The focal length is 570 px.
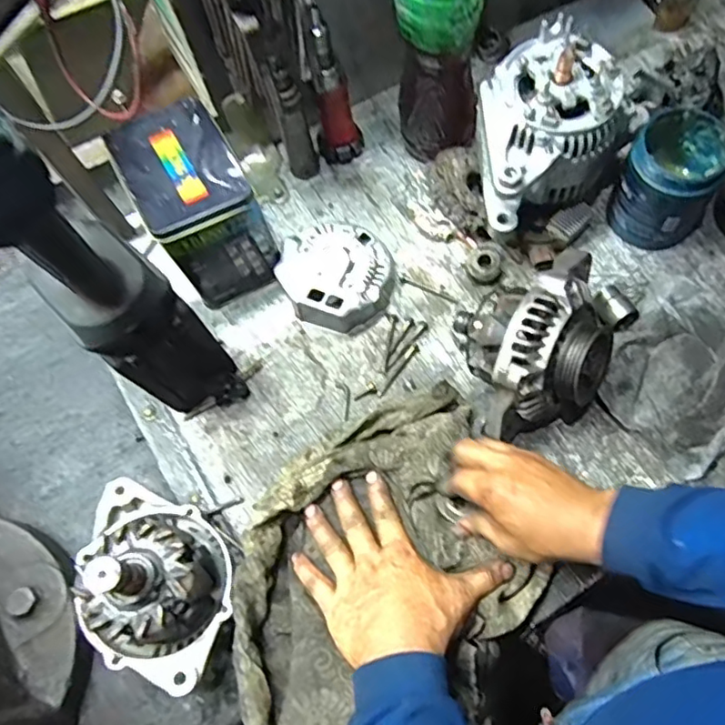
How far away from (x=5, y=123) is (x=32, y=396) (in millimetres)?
418

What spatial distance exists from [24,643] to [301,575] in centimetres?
24.0

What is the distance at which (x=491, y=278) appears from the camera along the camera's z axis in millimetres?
586

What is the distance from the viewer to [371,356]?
57.7 centimetres

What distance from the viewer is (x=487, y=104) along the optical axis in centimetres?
53.8

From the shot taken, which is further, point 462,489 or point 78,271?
point 462,489

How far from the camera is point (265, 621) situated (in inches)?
18.64

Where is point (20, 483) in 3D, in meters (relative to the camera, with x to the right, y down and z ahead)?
(-0.330, 0.123, 0.599)

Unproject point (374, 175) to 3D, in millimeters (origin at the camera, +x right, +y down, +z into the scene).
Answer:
(19, -207, 671)

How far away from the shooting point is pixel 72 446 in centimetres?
61.7

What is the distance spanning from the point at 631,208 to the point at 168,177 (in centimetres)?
43.3

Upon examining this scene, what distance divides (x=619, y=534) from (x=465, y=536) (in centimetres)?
14.2

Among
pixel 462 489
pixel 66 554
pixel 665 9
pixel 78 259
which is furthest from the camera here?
pixel 665 9

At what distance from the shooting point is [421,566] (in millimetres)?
444

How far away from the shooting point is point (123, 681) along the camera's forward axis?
1.645ft

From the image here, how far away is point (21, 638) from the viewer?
499 millimetres

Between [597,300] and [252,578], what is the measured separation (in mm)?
411

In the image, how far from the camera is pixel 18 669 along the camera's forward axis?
48.6 cm

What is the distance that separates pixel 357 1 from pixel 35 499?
0.586 m

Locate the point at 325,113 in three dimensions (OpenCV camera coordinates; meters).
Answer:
(-0.032, -0.253, 0.631)

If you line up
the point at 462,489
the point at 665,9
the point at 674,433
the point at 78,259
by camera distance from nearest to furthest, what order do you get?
1. the point at 78,259
2. the point at 462,489
3. the point at 674,433
4. the point at 665,9

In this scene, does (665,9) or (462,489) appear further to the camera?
(665,9)

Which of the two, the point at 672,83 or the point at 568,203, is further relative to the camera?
the point at 672,83
